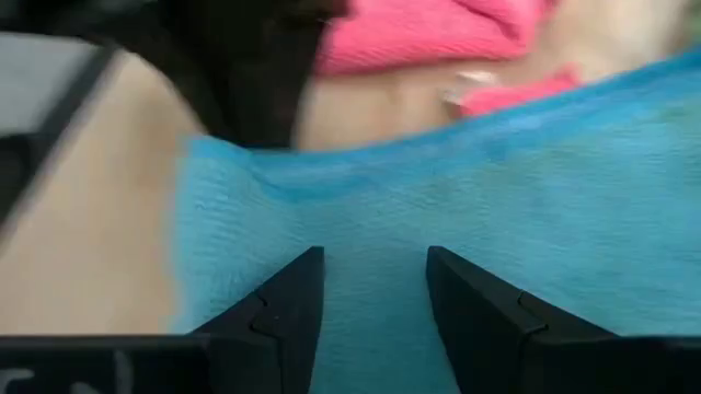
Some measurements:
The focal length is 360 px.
the blue towel @ [551, 186] forward separation from the jaw tips along the tool axis: 1.2 inches
hand lateral shift for the blue towel @ [551, 186]: right by 2.6 inches
finger alignment to the pink towel @ [392, 33]: right by 0.4 inches / up by 2.8 inches
required vertical fingertip shift to the blue towel @ [551, 186], wrist frame: up by 0.5 inches
gripper approach distance the pink towel @ [392, 33]: 4.0 inches
